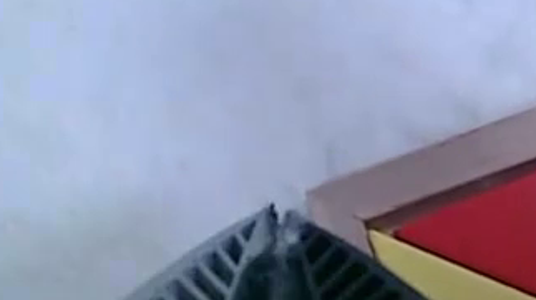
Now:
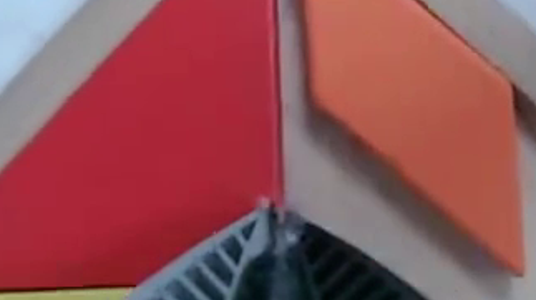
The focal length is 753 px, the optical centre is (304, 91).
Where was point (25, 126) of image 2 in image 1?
[505, 143]
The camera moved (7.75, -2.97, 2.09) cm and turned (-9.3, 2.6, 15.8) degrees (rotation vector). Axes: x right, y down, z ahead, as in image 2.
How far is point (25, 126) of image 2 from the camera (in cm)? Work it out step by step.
Match in image 1: (505, 143)
Lens distortion: small
With the camera's turn undone = (505, 143) rotated by (9.3, -2.6, -15.8) degrees = (460, -30)
Disparity in x = 460 - 25 = 435 px
Pixels from centre = 460 - 304 = 156 px
Depth = (focal length · move right - pixels from centre · move ahead) / disparity = (753 · 7.75 - 156 · 2.09) / 435 = (5835.75 - 326.04) / 435 = 5509.71 / 435 = 12.7 cm
